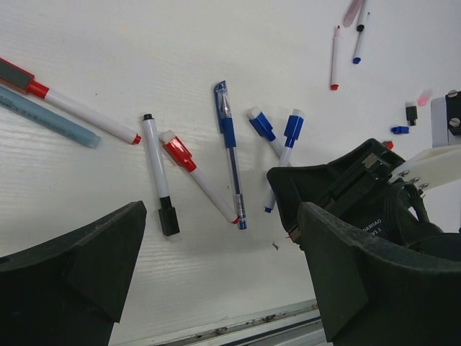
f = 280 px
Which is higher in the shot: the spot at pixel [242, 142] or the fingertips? the spot at pixel [242, 142]
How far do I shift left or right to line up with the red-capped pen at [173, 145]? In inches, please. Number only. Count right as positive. -1.7
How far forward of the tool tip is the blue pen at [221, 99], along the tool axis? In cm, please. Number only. 15.0
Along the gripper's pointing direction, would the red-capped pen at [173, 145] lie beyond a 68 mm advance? yes
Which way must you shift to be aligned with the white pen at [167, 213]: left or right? left
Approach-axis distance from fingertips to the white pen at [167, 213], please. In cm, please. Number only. 4.6
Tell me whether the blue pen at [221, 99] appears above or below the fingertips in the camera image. above
